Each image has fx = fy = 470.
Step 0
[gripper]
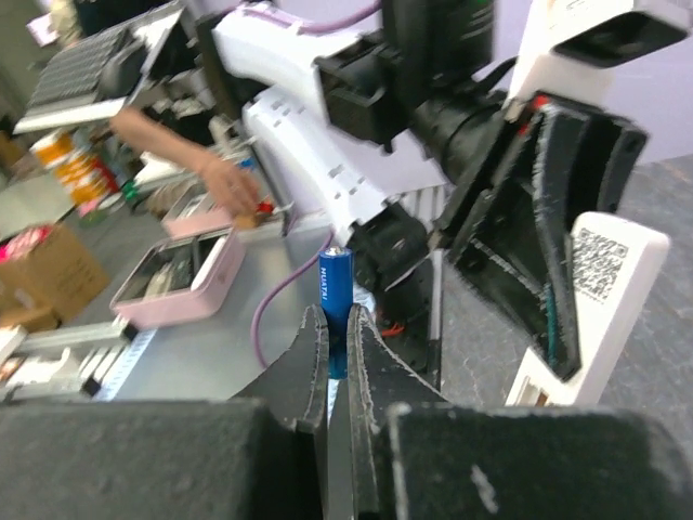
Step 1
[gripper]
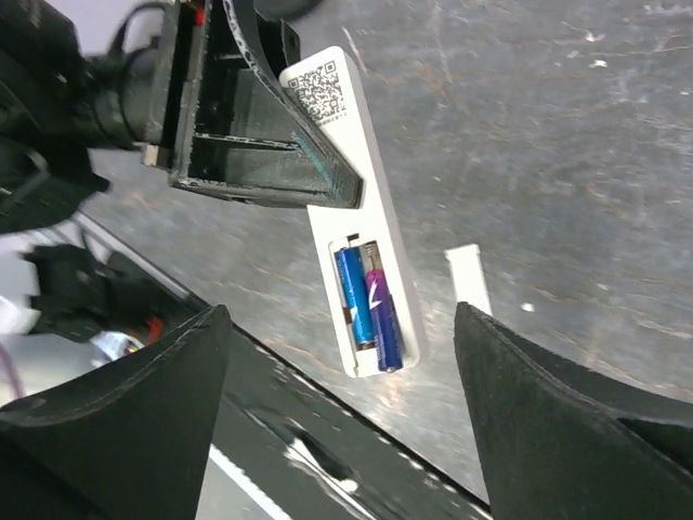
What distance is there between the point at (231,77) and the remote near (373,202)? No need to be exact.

The distance is about 93 millimeters.

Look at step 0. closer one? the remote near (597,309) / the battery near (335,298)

The battery, it seems.

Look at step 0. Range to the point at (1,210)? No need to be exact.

Its depth is about 4160 millimeters.

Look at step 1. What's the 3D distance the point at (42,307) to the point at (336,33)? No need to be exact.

They're about 395 millimeters apart.

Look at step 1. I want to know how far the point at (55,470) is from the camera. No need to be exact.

It's 60 millimeters away.

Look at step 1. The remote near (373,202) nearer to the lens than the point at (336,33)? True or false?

True

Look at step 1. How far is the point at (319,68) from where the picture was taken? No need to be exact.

213 millimeters or so.

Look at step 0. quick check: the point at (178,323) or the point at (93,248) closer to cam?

Pretty sure it's the point at (178,323).

